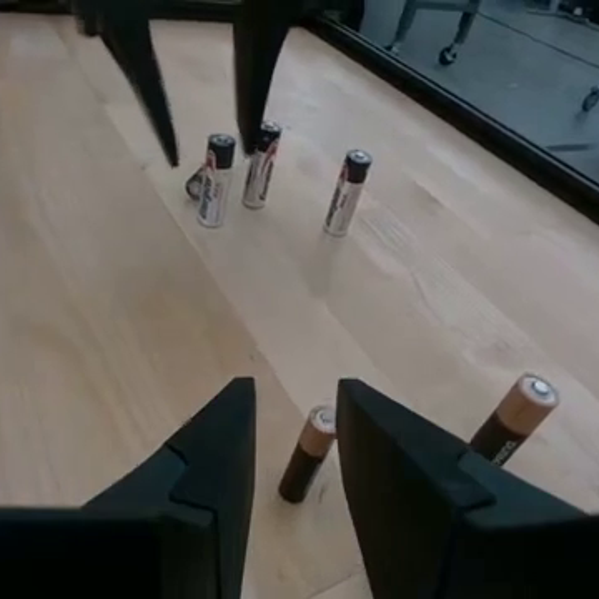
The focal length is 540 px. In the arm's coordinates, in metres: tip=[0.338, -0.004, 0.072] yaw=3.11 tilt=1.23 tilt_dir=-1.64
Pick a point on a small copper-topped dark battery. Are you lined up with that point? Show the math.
Small copper-topped dark battery: pixel (320, 426)
Spot straight below the gripper: (252, 571)
Gap right in the picture ≈ 0.014 m
Gap up in the picture ≈ 0.023 m
Picture right, in the arm's axes = (cos(yaw), sin(yaw)) = (cos(3.11), sin(3.11)) = (-1.000, 0.032)
Picture up, in the arm's axes = (-sin(yaw), cos(yaw)) = (-0.032, -1.000)
Move = gap right × picture right + gap up × picture up = 0.014 × (-1.000, 0.032) + 0.023 × (-0.032, -1.000) = (-0.015, -0.023) m
Target = tip + move = (0.338, -0.004) + (-0.015, -0.023) = (0.323, -0.027) m
Length of the move = √((-0.015)² + (-0.023)²) = 0.027 m
Lined up (within 0.02 m)? 0.027 ≥ 0.02, so no
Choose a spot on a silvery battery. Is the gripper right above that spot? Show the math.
Silvery battery: pixel (356, 160)
Spot straight below the gripper: (252, 571)
Gap right in the picture ≈ 0.047 m
Gap up in the picture ≈ 0.189 m
Picture right, in the arm's axes = (cos(yaw), sin(yaw)) = (cos(3.11), sin(3.11)) = (-1.000, 0.032)
Picture up, in the arm's axes = (-sin(yaw), cos(yaw)) = (-0.032, -1.000)
Move = gap right × picture right + gap up × picture up = 0.047 × (-1.000, 0.032) + 0.189 × (-0.032, -1.000) = (-0.053, -0.187) m
Target = tip + move = (0.338, -0.004) + (-0.053, -0.187) = (0.285, -0.191) m
Length of the move = √((-0.053)² + (-0.187)²) = 0.194 m
Lined up (within 0.02 m)? 0.194 ≥ 0.02, so no
